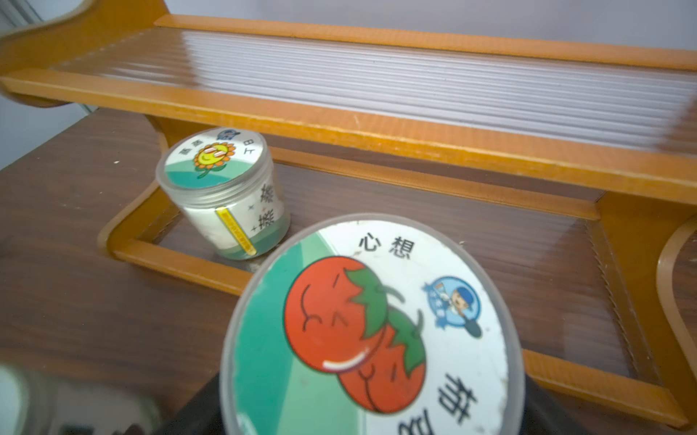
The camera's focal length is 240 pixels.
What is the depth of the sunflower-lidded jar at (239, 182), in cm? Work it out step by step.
Actual span ≈ 8.2 cm
Opposite edges: (192, 224), (270, 155)
Apparent span = √((270 − 192)² + (224 − 155)²) = 104 px
Distance = focal length × actual span / apparent span = 240 × 8.2 / 104 = 18.9 cm
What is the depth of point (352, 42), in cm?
21.0
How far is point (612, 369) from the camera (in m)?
0.19
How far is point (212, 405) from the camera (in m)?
0.06
